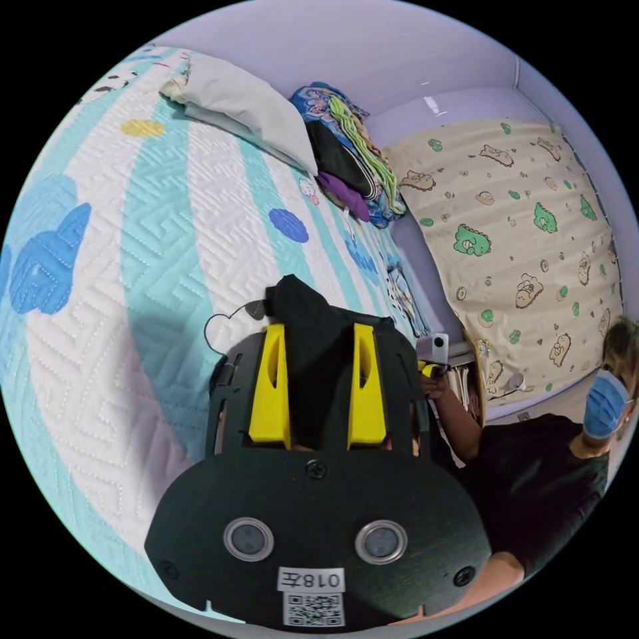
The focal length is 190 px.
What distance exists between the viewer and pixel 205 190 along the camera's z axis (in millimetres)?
151

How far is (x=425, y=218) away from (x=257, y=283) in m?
1.264

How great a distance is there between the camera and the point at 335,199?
1.617 feet

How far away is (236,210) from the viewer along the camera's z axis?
185mm

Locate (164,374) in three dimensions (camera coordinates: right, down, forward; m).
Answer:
(-0.100, 0.032, 0.093)

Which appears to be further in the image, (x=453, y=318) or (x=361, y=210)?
(x=453, y=318)

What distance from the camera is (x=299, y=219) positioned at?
0.300 metres

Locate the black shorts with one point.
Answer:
(313, 346)

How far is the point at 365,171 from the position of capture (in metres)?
0.573

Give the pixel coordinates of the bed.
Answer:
(153, 253)

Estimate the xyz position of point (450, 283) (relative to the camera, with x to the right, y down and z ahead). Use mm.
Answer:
(870, -274, 1061)

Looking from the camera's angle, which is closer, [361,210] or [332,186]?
[332,186]

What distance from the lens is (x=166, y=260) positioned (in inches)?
4.31

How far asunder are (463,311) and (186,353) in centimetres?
146.8

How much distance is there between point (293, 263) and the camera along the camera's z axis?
0.809ft

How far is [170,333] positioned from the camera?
10.3 centimetres

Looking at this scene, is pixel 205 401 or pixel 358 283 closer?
pixel 205 401

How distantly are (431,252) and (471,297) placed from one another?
1.350 feet

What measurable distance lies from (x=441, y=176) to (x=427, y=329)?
1.052 m
